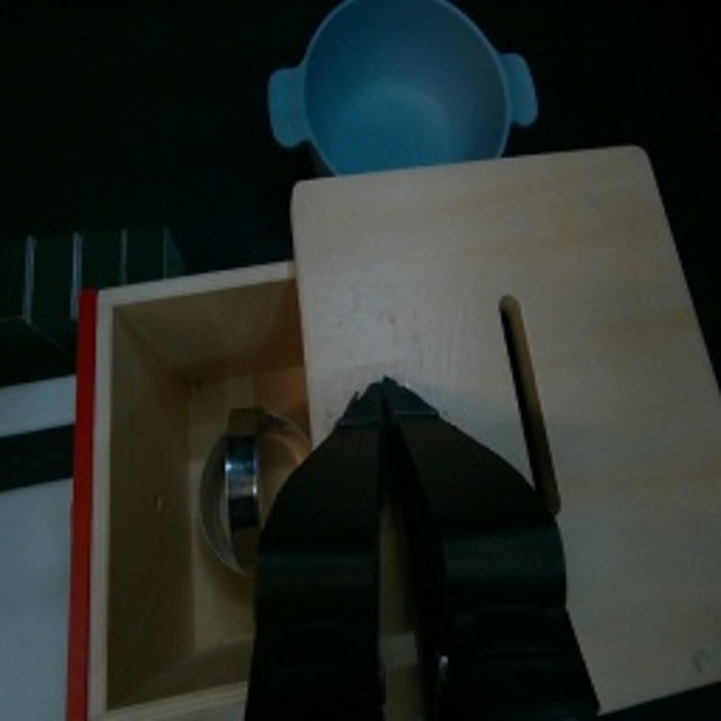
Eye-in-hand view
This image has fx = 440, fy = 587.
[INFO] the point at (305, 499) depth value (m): 0.08
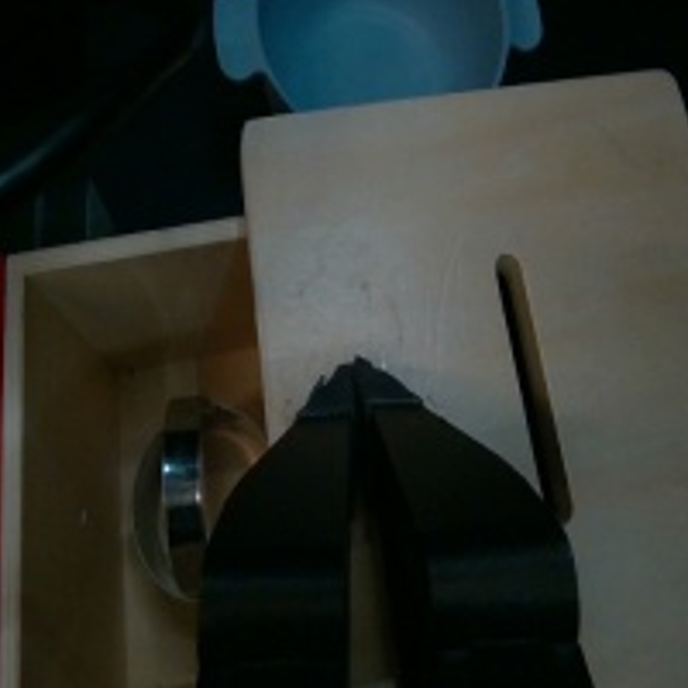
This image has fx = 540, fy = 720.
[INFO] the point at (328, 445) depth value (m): 0.10
